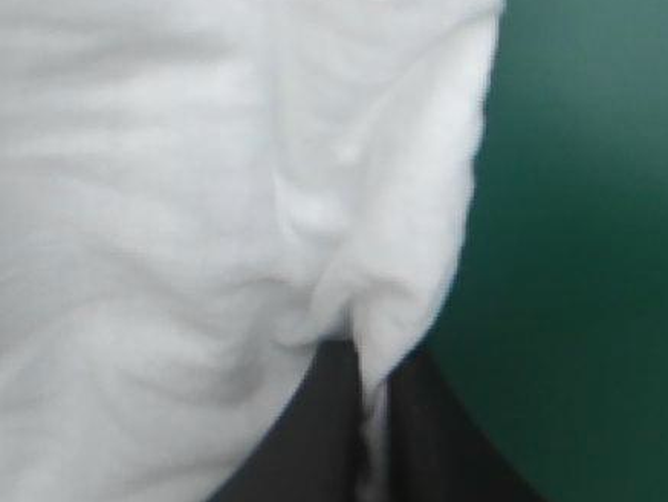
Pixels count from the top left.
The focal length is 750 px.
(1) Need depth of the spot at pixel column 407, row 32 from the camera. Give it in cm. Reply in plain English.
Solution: In camera coordinates, the spot at pixel column 407, row 32 has a depth of 11.1 centimeters.
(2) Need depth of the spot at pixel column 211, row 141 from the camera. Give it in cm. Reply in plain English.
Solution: In camera coordinates, the spot at pixel column 211, row 141 has a depth of 12.2 centimeters.
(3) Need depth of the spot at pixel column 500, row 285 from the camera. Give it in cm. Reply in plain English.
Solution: In camera coordinates, the spot at pixel column 500, row 285 has a depth of 12.4 centimeters.
